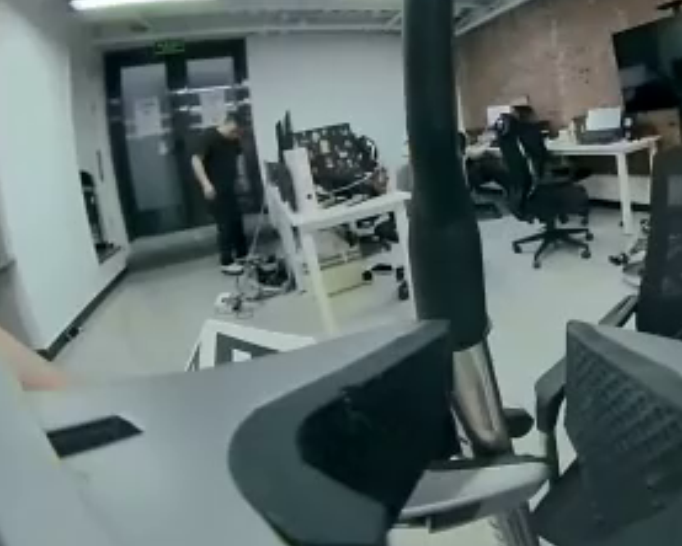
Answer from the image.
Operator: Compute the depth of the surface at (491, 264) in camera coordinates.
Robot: ~2.86 m.
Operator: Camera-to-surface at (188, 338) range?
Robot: ~2.97 m.
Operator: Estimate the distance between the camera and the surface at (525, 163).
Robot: ~2.59 m.
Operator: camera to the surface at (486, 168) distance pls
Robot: ~3.82 m.
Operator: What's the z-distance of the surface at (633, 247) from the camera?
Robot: ~2.10 m.
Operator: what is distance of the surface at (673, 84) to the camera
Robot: ~1.73 m.
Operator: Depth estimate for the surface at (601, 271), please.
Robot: ~2.14 m.
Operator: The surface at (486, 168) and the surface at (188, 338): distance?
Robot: ~3.22 m.
